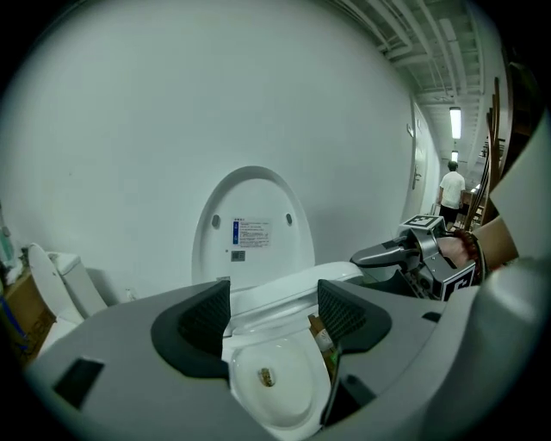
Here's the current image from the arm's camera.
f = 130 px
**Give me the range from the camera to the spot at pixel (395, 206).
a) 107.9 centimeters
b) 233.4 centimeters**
a

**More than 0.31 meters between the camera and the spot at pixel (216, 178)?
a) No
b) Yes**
b

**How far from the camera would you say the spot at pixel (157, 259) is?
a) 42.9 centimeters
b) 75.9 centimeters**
a

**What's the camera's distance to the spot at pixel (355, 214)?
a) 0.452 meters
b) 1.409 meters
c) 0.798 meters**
c

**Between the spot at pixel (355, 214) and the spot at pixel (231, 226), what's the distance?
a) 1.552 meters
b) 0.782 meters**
b

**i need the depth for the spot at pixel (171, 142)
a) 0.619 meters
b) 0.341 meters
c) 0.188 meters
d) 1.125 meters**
b

